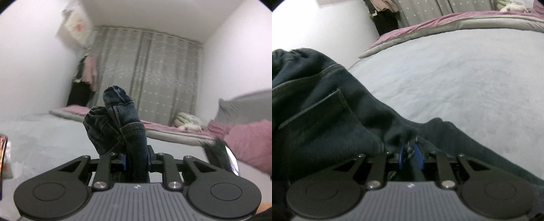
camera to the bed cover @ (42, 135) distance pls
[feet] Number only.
1.5
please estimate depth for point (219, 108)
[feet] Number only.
5.2
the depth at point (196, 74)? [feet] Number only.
8.3
